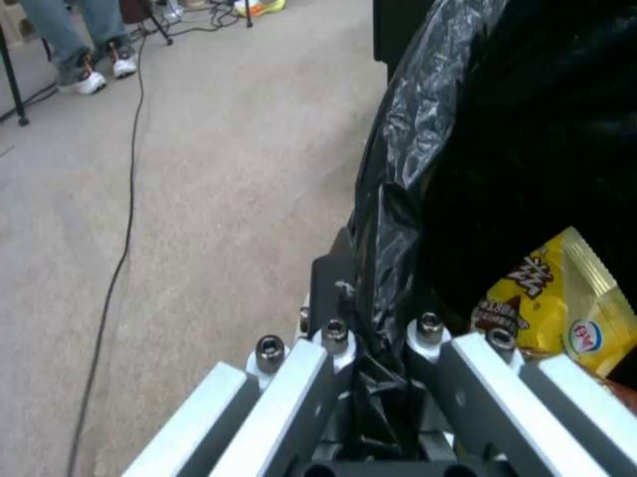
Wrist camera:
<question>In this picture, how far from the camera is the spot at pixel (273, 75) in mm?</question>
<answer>1118mm</answer>
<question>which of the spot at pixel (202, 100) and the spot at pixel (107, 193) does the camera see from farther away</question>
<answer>The spot at pixel (202, 100)</answer>
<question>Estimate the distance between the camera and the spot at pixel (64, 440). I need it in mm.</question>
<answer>429mm</answer>
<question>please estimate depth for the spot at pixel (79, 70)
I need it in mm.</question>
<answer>1206mm</answer>
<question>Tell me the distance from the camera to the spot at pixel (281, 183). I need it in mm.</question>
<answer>710mm</answer>
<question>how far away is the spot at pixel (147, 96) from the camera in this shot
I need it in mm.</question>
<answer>1145mm</answer>
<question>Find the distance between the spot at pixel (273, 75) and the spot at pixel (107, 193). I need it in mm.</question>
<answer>598mm</answer>
